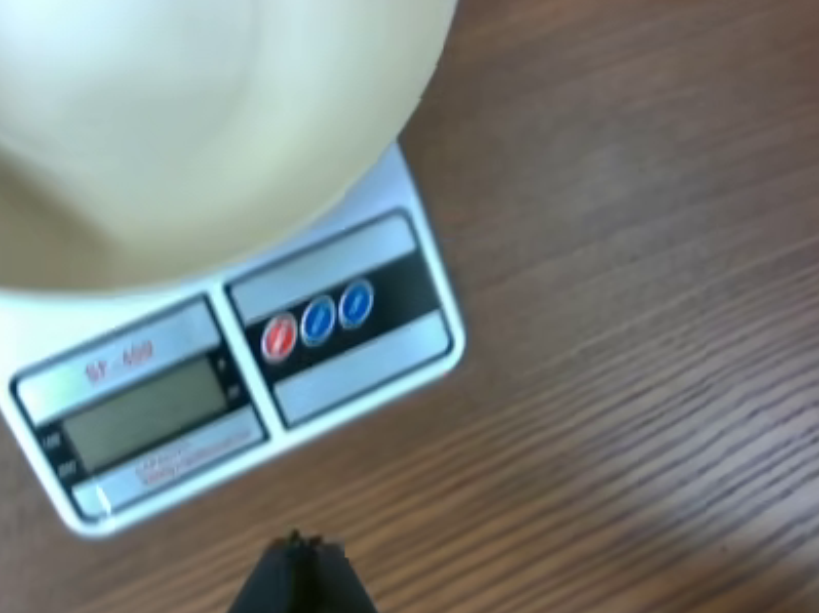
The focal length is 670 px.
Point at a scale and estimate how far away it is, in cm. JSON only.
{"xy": [274, 368], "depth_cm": 22.3}
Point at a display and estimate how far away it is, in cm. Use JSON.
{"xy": [148, 402], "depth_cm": 21.5}
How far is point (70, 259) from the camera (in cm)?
16.4
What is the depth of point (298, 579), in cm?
7.9
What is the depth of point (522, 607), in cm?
26.6
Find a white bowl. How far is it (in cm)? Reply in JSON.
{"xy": [64, 109], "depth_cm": 18.8}
